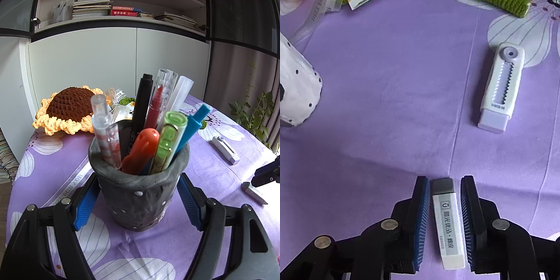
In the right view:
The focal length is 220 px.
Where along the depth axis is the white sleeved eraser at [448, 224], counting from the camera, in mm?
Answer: 138
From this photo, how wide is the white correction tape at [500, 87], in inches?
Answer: 0.9
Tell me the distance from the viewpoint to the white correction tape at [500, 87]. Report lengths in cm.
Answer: 16.1
